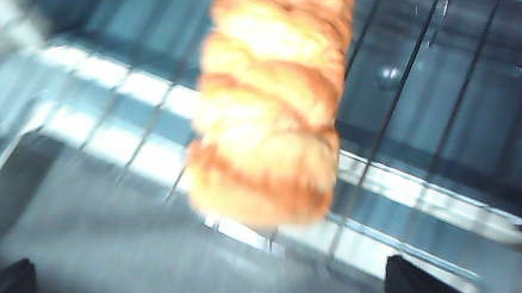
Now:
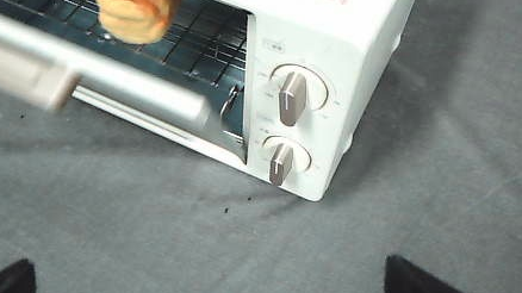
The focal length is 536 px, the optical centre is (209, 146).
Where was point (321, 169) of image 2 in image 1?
out of view
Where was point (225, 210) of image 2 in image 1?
out of view
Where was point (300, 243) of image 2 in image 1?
out of view
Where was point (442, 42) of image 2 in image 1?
out of view
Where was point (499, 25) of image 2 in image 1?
out of view
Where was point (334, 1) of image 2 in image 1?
out of view
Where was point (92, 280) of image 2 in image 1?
out of view
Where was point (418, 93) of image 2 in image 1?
out of view
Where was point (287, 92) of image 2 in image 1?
out of view
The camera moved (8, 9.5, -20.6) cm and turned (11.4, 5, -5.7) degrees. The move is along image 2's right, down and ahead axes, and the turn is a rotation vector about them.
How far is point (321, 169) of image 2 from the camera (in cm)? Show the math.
Match in image 1: out of view, so can't triangulate
Depth ≈ 38.3 cm
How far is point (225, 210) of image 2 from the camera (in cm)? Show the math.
Match in image 1: out of view, so can't triangulate
Depth ≈ 45.1 cm
